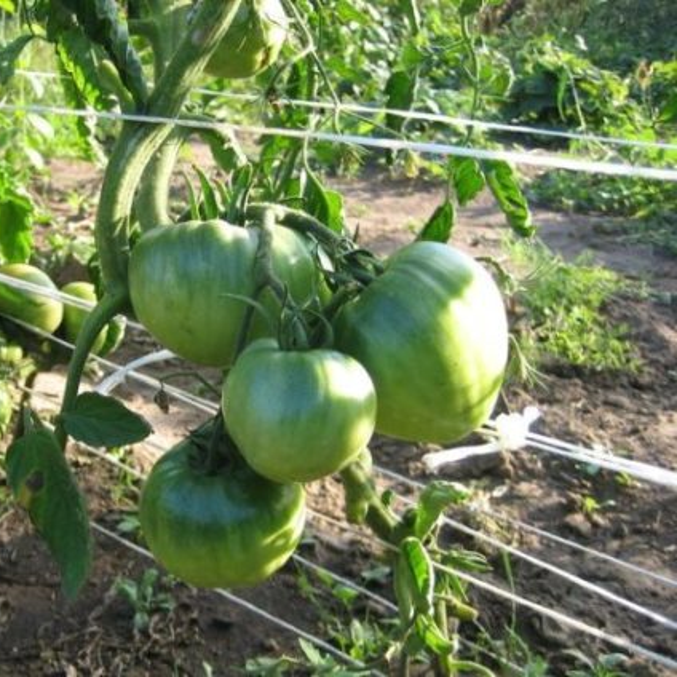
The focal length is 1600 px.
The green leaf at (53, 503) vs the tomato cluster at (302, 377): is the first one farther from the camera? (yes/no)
yes
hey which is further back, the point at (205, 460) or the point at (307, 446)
the point at (205, 460)
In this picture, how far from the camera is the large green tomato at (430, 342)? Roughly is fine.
74 cm
